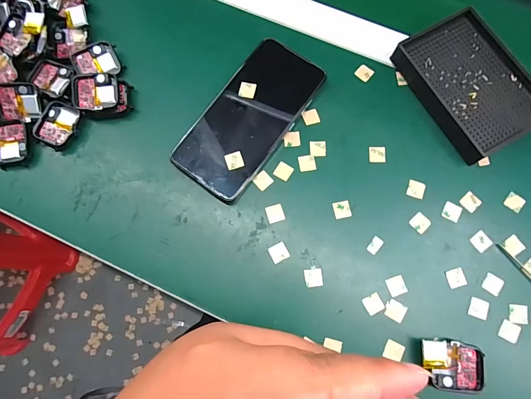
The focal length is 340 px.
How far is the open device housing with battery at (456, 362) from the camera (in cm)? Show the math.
Edges: (421, 364), (484, 364)
Physical size across the view ≈ 5.2 cm
Apparent size = 484 - 421 = 63 px
Depth = focal length × physical size / apparent size = 340 × 5.2 / 63 = 28.1 cm
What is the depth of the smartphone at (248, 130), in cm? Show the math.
Edges: (300, 55), (199, 184)
Physical size across the view ≈ 16.2 cm
Apparent size = √((300 - 199)² + (184 - 55)²) = 164 px
Depth = focal length × physical size / apparent size = 340 × 16.2 / 164 = 33.6 cm
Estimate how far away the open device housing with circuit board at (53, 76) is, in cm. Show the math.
Edges: (33, 69), (68, 87)
Physical size across the view ≈ 4.0 cm
Apparent size = √((68 - 33)² + (87 - 69)²) = 39 px
Depth = focal length × physical size / apparent size = 340 × 4.0 / 39 = 34.9 cm
